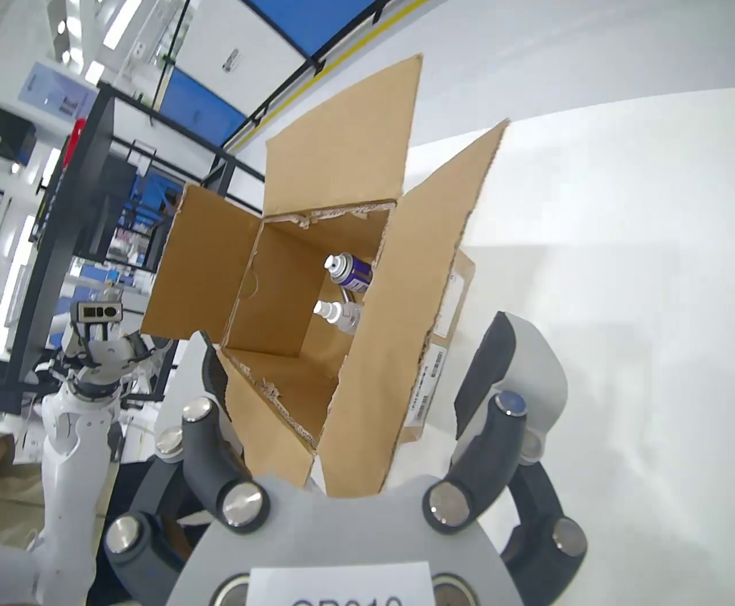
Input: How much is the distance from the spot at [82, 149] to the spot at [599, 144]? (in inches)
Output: approximately 38.1 inches
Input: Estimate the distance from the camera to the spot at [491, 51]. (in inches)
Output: approximately 47.0 inches
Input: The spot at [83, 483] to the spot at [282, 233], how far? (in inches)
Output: approximately 20.8 inches
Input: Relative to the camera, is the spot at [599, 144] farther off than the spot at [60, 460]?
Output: no
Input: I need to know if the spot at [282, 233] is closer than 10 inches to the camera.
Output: no
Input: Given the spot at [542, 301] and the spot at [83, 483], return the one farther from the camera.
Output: the spot at [83, 483]
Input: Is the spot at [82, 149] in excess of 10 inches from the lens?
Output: yes
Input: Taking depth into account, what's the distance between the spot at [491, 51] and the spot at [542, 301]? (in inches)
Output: approximately 60.2 inches
